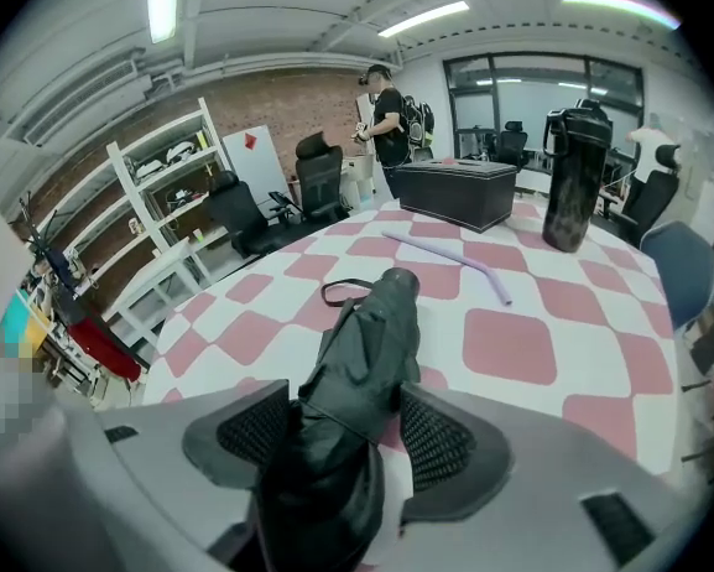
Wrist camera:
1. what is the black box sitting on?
it's on the table with the pink and white checked cover.
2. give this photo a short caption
gripper over a folded black umbrella
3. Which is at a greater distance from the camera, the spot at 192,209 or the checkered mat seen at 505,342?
the spot at 192,209
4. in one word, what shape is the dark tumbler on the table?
cylindrical
